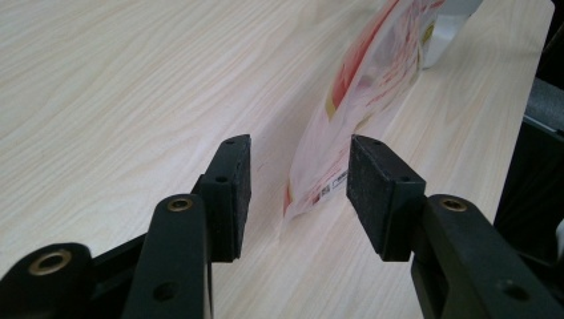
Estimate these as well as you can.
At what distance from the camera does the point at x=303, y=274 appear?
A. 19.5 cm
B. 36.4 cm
A

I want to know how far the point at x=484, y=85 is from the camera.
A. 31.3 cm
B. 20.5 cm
A

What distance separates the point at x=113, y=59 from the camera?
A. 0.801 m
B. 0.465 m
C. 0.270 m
C

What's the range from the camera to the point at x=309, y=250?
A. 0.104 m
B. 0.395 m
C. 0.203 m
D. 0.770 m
C

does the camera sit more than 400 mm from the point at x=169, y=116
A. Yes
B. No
B

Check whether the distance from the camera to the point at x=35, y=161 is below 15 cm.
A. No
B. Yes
A

